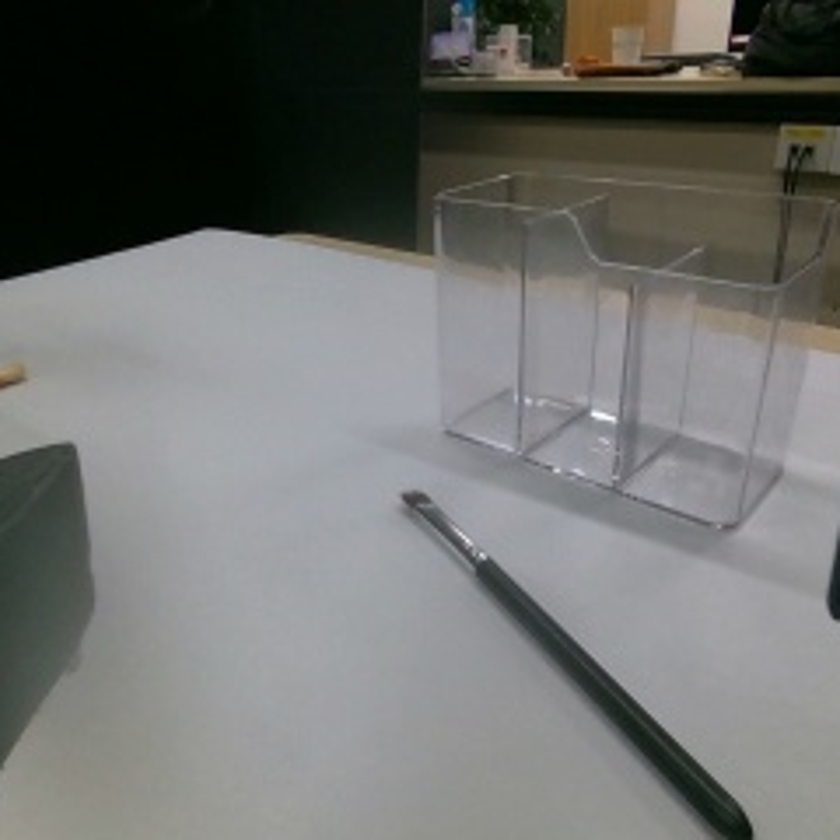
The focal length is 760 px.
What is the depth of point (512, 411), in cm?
29.9
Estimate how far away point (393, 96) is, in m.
1.379
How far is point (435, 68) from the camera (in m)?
1.871
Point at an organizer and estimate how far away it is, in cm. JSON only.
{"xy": [631, 288], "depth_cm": 24.3}
